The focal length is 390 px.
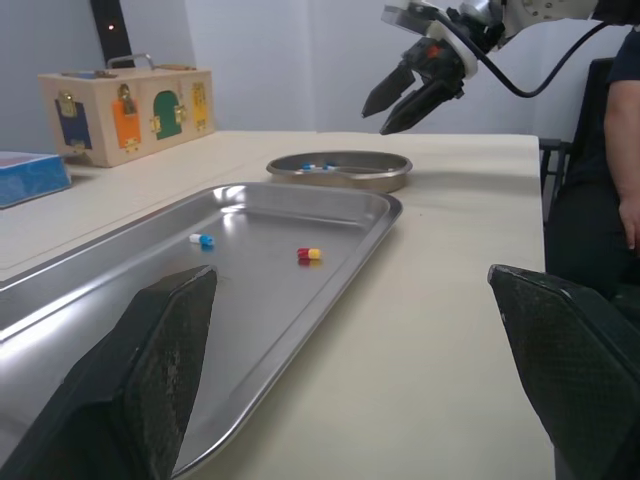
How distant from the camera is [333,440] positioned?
166mm

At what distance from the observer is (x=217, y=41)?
33.99 inches

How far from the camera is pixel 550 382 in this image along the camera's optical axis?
0.077 meters

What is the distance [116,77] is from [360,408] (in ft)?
2.154

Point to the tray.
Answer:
(250, 301)

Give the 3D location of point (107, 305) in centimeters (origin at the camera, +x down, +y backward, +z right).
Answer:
(4.5, -27.5, -15.1)

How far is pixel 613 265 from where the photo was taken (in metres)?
0.854

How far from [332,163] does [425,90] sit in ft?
0.562

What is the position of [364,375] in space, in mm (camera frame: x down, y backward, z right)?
(68, -200, 21)

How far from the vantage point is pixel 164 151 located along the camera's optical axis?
2.343 feet

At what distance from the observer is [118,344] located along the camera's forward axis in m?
0.063

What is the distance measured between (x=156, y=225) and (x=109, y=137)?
346 millimetres

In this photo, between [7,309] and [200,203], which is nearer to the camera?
[7,309]

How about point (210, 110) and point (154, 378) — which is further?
point (210, 110)

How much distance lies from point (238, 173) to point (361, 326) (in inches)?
14.86

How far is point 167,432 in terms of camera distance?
0.222ft

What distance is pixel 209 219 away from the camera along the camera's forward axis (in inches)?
15.66

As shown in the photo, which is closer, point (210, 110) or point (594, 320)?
point (594, 320)
